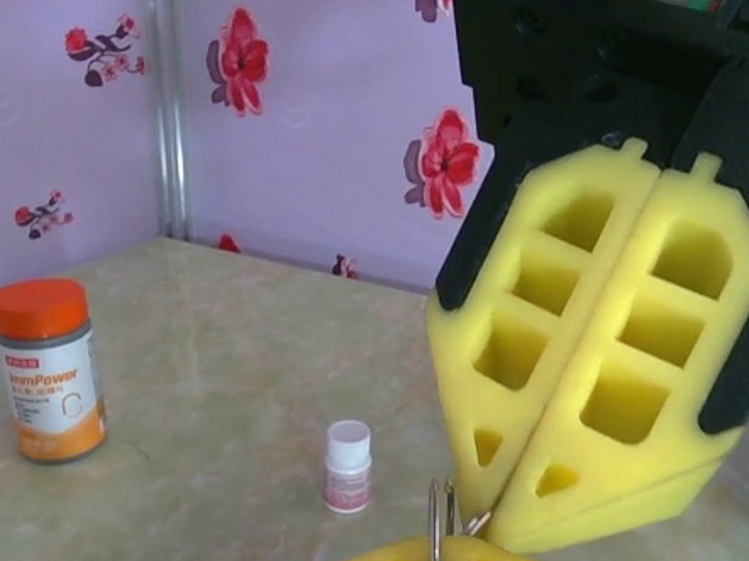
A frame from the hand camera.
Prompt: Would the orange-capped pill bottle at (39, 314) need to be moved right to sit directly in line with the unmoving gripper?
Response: yep

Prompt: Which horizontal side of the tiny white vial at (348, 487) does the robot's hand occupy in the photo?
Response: right

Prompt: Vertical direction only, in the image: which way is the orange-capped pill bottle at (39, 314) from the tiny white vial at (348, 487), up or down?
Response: up

